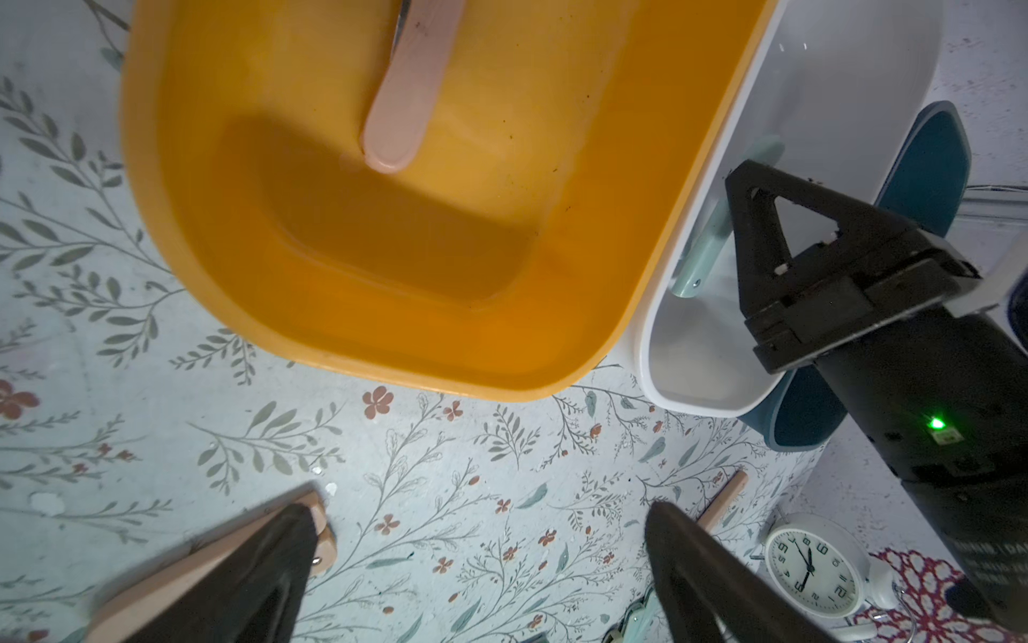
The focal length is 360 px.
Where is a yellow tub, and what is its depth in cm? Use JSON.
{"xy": [458, 275], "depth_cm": 18.0}
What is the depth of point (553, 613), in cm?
33.2
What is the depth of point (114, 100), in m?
0.12
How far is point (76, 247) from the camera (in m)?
0.12
